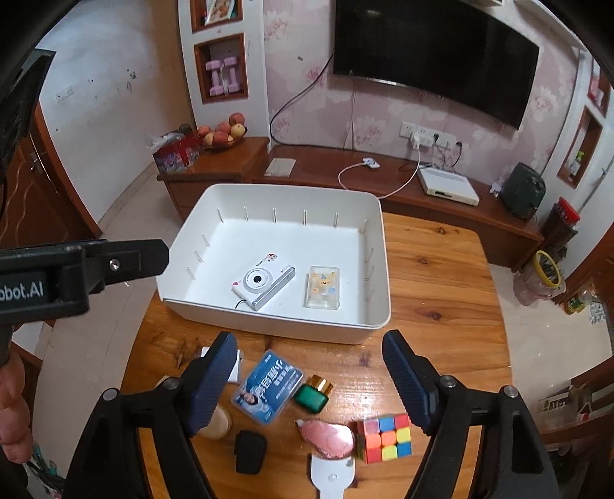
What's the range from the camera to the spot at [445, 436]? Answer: approx. 1.8 inches
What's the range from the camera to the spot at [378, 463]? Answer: approx. 8.5 inches
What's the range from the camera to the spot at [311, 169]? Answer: approx. 42.1 inches
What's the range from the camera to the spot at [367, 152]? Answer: approx. 47.3 inches
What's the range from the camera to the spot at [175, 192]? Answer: approx. 39.1 inches
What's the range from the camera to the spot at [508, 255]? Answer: approx. 42.9 inches
